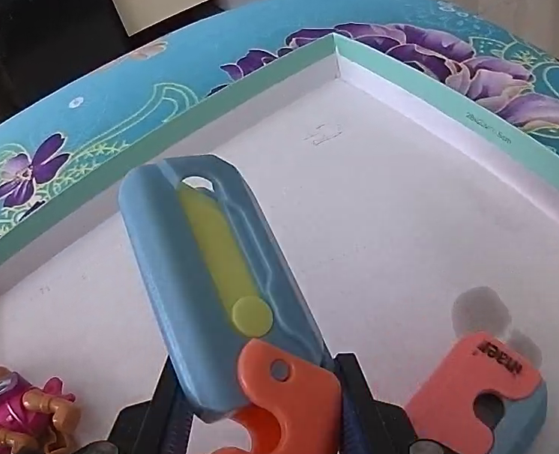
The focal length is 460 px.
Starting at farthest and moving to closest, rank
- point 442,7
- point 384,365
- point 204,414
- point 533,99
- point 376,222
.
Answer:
1. point 442,7
2. point 533,99
3. point 376,222
4. point 384,365
5. point 204,414

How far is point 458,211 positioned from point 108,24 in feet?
3.871

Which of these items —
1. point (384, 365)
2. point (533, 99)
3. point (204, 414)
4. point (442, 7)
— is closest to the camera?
point (204, 414)

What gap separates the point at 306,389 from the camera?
3.92 inches

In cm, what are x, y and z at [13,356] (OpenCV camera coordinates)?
(-13.5, 6.5, 19.9)

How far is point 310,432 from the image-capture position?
0.313ft

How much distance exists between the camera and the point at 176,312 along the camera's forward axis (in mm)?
105

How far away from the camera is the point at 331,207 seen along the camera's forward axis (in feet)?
0.707

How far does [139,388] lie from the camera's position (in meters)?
0.177

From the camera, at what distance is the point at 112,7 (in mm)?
1091

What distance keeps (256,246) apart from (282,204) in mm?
105

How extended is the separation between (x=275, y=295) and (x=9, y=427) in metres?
0.130

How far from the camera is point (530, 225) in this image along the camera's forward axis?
0.185m

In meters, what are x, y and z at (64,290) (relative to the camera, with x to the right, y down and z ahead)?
(-0.111, 0.032, 0.219)

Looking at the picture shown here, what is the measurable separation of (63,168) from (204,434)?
0.208m

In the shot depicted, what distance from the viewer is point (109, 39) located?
1126 mm

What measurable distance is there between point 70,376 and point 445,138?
21.9 centimetres

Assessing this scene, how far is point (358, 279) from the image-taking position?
188mm

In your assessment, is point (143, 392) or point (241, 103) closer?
point (143, 392)

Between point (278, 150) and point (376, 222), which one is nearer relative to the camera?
point (376, 222)

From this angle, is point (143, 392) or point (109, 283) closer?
point (143, 392)

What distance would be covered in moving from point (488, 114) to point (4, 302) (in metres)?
0.270

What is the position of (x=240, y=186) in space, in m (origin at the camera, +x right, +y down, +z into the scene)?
(-0.011, -0.011, 0.128)
